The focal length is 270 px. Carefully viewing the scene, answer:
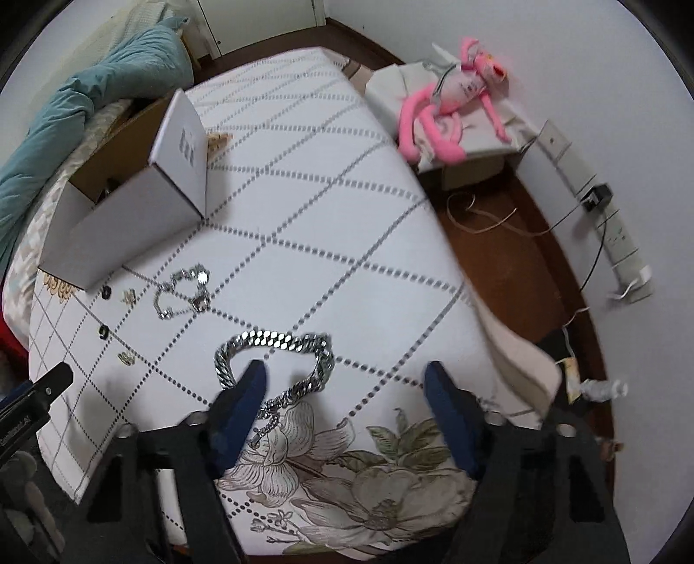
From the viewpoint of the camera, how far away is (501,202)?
25.88 inches

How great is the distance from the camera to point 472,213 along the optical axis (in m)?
0.655

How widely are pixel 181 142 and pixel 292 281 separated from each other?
0.146 metres

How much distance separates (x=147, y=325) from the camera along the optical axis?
164mm

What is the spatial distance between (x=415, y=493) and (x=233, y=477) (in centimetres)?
11.0

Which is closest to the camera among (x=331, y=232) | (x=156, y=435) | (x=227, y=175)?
(x=156, y=435)

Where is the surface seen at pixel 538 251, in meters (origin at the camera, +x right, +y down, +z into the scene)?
(0.546, -0.121, 0.605)

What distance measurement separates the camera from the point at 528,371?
6.48 inches

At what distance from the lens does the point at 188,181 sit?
0.163 metres

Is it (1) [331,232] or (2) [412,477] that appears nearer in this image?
(2) [412,477]

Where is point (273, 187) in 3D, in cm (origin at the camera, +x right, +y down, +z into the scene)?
(-5.4, -8.1, 18.8)

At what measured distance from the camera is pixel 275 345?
0.152 meters

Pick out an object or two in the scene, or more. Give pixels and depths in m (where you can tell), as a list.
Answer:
- pink plush toy (451, 108): 0.527 m
- power strip (620, 247)
- thin silver chain (184, 292)
- white cardboard box (126, 218): 0.142 m
- thick silver chain bracelet (277, 360)

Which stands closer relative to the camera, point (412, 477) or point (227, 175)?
point (412, 477)

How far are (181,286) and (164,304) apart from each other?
0.065ft

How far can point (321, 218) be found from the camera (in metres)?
0.174

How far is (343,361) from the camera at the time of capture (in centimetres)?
14.5

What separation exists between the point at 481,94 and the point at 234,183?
67.5cm
